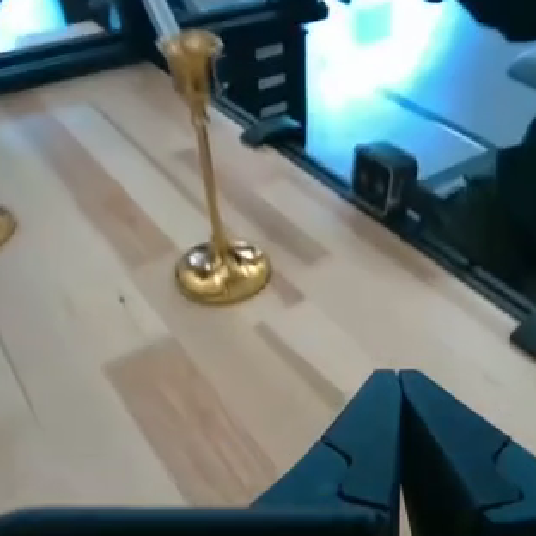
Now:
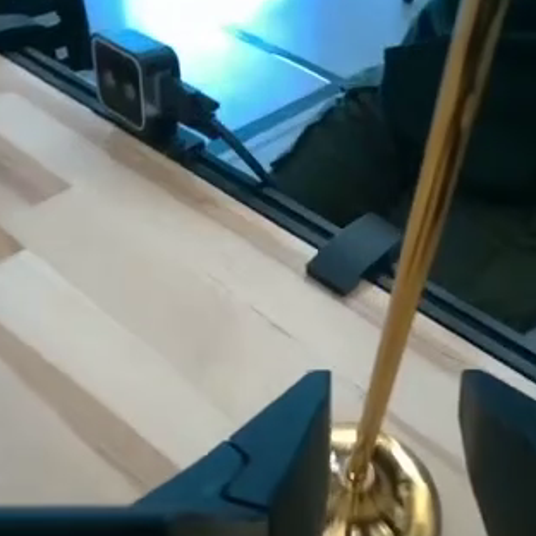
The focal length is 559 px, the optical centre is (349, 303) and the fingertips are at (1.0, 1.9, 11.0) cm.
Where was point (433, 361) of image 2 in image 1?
out of view
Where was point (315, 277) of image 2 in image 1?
[516, 342]
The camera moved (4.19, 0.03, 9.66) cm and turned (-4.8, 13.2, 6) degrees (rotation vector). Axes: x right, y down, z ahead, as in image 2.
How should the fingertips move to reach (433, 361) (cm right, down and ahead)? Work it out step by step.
Match in image 1: out of view, so can't triangulate
Estimated depth ≈ 25.8 cm
Right of the camera = (x - centre x) × depth / focal length = (433 - 349) × 25.8 / 559 = 3.9 cm
Down from the camera = (y - centre y) × depth / focal length = (361 - 303) × 25.8 / 559 = 2.7 cm
Offset = (right, down, depth) - fingertips = (3.9, 2.7, 25.8) - (1.0, 1.9, 11.0) = (2.9, 0.8, 14.8) cm
If I closed now, would that point be between the fingertips? no
